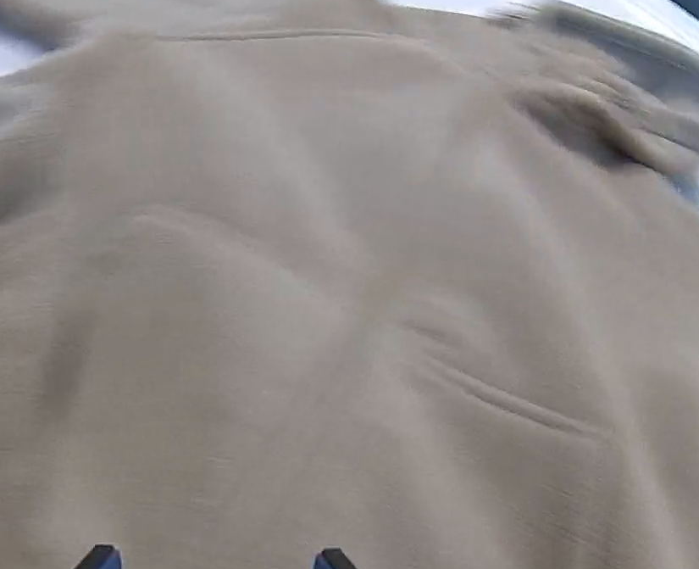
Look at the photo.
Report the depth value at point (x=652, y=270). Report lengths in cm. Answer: 37.7 centimetres
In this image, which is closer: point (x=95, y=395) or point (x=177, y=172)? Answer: point (x=95, y=395)
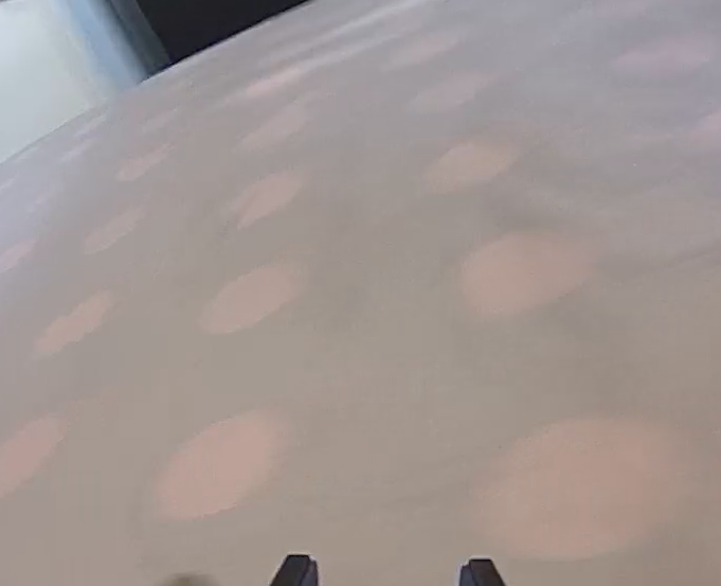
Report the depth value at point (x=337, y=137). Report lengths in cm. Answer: 67.3 centimetres
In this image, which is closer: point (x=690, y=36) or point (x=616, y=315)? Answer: point (x=616, y=315)
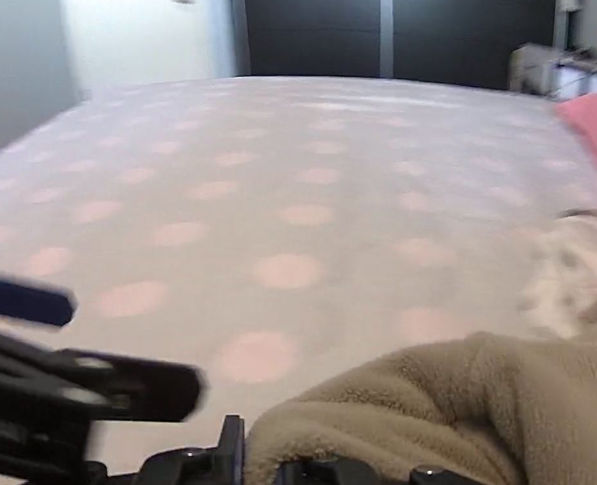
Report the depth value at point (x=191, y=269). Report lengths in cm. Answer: 59.7 centimetres
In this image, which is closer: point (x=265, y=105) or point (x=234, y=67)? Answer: point (x=265, y=105)
